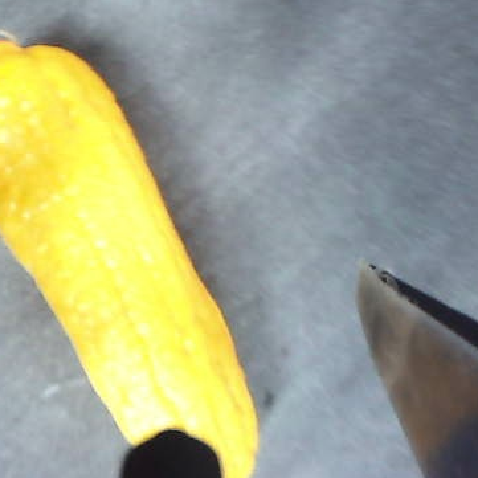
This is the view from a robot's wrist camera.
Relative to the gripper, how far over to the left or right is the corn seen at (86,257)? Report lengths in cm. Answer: 2 cm to the left, more or less.
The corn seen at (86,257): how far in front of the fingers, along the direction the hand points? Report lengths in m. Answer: That'd be 0.01 m.
